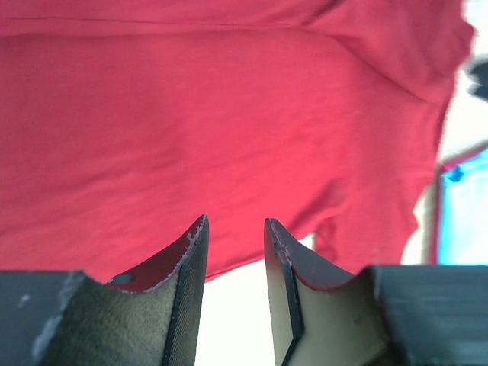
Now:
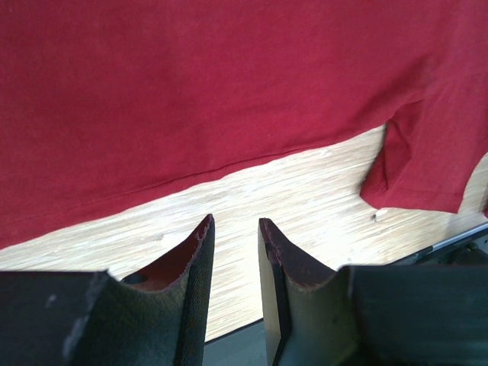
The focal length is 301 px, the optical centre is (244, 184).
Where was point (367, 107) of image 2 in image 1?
[293, 225]
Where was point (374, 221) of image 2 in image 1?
hidden
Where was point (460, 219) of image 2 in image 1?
hidden
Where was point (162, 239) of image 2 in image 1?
hidden
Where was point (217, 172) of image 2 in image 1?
hidden
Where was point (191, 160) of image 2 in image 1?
hidden
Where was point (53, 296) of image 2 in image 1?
on the gripper
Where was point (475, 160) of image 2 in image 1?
[401, 245]
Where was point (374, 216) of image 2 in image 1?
hidden
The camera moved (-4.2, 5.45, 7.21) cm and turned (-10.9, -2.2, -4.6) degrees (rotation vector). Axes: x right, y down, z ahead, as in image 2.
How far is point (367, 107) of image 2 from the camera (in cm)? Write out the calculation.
Match in image 1: (293, 225)
Lens distortion: small
Without the rotation = (293, 225) rotated by (10.9, 2.2, 4.6) degrees = (303, 172)
Shift in y = 172 - 107 = 65 px
Pixels from centre = 172 - 184 = -12 px
Depth = (focal length * move down - pixels from centre * move ahead) / shift = (301 * 5.45 - (-12) * 7.21) / 65 = (1640.45 - (-86.52)) / 65 = 1726.97 / 65 = 26.6 cm
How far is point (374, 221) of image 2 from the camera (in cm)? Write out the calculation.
Match in image 1: hidden, so can't triangulate
Estimated depth ≈ 34.3 cm
